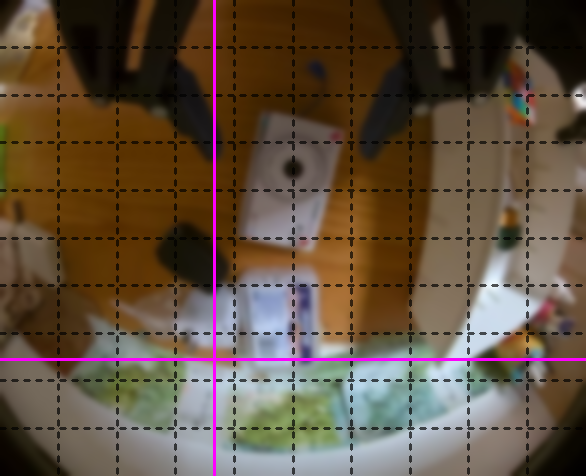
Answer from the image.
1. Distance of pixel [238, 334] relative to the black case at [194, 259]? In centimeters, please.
Approx. 11.0 cm.
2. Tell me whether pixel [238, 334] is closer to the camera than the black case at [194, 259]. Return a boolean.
False
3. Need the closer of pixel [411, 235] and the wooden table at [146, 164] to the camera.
The wooden table at [146, 164].
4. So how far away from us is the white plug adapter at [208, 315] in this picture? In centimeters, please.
Approx. 15.8 cm.
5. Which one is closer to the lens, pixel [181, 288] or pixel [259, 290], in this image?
Pixel [259, 290].
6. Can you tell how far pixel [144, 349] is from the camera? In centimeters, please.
Approx. 23.2 cm.
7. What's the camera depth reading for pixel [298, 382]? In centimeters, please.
Approx. 25.7 cm.
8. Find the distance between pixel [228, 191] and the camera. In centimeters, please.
Approx. 18.0 cm.
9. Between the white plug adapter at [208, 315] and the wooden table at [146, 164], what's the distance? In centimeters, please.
Approx. 14.0 cm.
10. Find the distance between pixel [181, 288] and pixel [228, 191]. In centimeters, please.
Approx. 11.3 cm.
